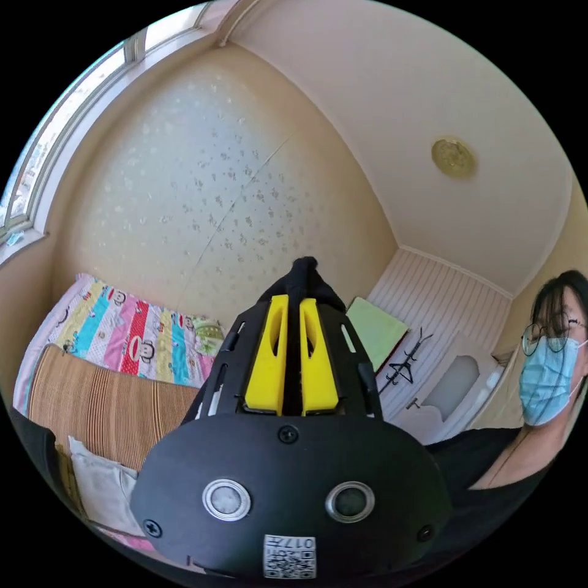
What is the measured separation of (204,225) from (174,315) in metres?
0.83

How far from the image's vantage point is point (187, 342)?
1.20 m

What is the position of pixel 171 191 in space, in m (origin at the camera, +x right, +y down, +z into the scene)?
(-0.966, -0.832, 0.948)

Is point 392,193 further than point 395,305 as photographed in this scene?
No

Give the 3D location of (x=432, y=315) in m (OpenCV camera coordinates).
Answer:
(2.132, 0.243, 2.213)

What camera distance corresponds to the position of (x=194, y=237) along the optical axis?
1.23 meters

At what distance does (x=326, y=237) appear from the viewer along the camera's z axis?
78.00 inches

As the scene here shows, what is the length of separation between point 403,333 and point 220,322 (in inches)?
94.06

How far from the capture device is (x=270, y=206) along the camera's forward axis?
1.46 metres

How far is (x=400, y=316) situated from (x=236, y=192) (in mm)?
2846

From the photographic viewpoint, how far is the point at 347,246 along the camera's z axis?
224.1 cm

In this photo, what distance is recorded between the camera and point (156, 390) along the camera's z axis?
67.0 centimetres

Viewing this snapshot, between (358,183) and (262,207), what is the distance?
1.37m

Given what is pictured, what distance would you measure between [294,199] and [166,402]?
1898 millimetres

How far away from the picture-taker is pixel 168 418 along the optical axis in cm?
58.8

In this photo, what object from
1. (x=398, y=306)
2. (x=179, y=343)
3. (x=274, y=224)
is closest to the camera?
(x=179, y=343)

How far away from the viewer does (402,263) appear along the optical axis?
2.84 m

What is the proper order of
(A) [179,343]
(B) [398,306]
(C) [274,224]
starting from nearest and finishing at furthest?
(A) [179,343], (C) [274,224], (B) [398,306]

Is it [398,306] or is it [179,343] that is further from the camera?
[398,306]

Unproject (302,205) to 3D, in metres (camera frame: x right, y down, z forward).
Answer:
(0.050, -0.978, 1.626)

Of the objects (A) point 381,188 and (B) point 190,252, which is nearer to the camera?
(B) point 190,252

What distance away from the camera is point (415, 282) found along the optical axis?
2579mm

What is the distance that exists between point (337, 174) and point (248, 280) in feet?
5.16
